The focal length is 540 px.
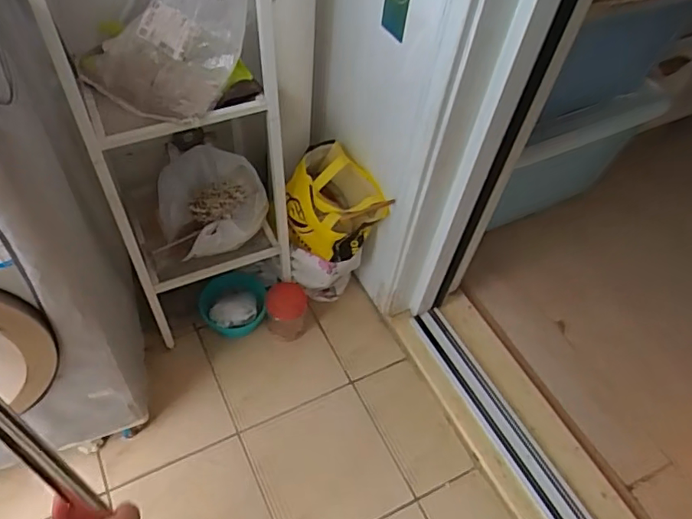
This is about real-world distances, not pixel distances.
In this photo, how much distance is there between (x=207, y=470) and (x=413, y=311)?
2.084ft

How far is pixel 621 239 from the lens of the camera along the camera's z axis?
1.680m

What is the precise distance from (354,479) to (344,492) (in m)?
0.038

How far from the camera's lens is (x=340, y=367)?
1363mm

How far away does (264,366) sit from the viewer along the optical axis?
1347 millimetres

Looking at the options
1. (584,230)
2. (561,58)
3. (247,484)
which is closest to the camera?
(561,58)

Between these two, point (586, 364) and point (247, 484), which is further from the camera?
point (586, 364)

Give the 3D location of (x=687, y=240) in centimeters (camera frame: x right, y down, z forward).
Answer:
(101.0, -5.6, 166.9)

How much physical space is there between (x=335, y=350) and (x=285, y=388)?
0.166 m

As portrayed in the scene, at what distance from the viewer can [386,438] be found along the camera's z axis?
1275 mm

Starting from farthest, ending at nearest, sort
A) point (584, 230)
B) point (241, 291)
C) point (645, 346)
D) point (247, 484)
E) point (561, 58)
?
point (584, 230)
point (645, 346)
point (241, 291)
point (247, 484)
point (561, 58)

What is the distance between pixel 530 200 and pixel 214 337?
3.769ft

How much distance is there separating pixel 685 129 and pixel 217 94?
1688 millimetres

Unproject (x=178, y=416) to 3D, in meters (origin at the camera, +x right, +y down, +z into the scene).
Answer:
(-0.393, 0.367, 1.237)

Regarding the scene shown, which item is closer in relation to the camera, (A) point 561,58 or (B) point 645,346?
(A) point 561,58

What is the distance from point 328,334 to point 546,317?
0.596 metres

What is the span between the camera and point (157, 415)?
1.227 m

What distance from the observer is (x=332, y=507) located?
3.818ft

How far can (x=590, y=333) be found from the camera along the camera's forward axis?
4.879 feet

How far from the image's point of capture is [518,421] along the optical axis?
1.305m

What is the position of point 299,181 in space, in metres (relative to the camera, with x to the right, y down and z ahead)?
(-0.102, -0.170, 1.171)

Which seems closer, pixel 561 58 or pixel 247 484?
pixel 561 58

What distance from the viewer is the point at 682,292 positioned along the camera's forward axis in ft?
5.162
